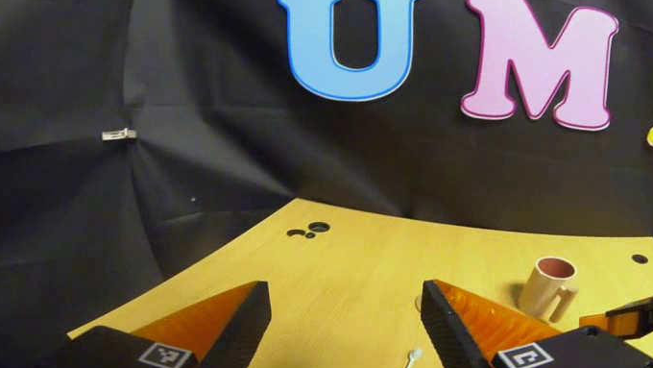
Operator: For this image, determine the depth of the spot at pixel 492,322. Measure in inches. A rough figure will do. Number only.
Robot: 4
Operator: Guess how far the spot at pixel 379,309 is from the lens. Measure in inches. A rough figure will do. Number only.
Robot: 18
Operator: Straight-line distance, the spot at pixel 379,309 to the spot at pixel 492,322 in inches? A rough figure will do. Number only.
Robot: 16
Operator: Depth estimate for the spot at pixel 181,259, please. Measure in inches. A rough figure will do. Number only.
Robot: 31
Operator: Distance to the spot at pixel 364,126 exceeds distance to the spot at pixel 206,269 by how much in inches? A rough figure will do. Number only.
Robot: 6
